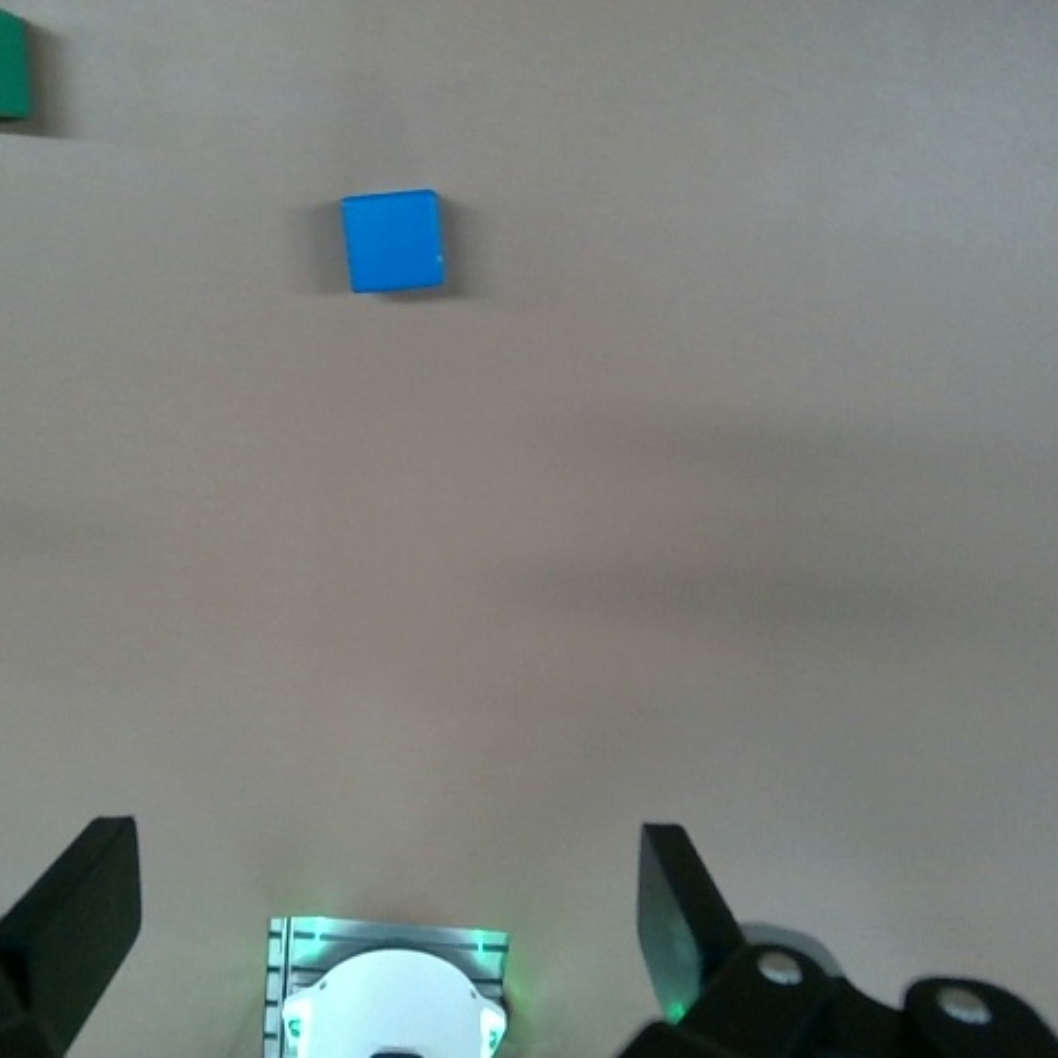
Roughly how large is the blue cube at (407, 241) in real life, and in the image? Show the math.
True span ≈ 5.4 cm
Edge pixels: (345, 245), (447, 239)
Apparent span = √((447 - 345)² + (245 - 239)²) = 102 px
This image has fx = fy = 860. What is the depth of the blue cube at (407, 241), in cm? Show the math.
Distance from the camera = focal length · true span / apparent span = 860 · 5.4 / 102 = 45.5 cm
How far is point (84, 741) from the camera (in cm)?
62.0
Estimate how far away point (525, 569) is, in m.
0.579
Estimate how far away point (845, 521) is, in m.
0.572
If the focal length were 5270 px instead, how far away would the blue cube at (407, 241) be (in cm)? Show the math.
Distance from the camera = focal length · true span / apparent span = 5270 · 5.4 / 102 = 279.0 cm
